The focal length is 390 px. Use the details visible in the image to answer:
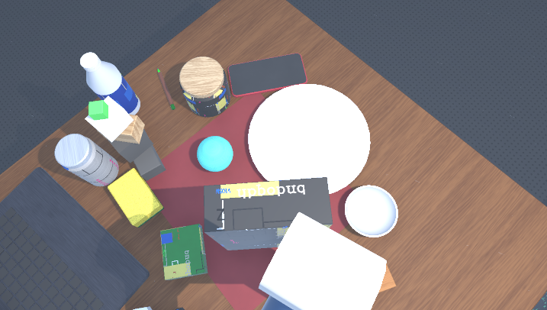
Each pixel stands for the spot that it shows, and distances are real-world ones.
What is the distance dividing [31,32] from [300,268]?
76.74 inches

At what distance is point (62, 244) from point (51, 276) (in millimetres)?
56

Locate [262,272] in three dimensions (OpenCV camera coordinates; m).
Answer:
(-0.020, 0.205, 0.675)

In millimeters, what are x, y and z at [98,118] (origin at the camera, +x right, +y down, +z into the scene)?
(-266, -55, 574)

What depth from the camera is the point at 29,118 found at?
1570 millimetres

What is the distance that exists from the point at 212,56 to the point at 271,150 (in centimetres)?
25.2

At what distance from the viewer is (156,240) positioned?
0.70m

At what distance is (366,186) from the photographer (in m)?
0.69

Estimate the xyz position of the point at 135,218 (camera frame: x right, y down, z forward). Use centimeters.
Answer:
(-24.5, 11.3, 67.6)

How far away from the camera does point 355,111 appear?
0.75m

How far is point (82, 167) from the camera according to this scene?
0.63 metres

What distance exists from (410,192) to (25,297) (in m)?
0.71

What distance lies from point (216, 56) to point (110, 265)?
464mm

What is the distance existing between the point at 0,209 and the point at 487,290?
34.66 inches

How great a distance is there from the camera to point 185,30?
0.84 meters

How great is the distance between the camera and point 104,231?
27.17 inches

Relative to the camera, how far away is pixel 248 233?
496 millimetres

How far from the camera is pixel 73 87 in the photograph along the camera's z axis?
5.300 feet
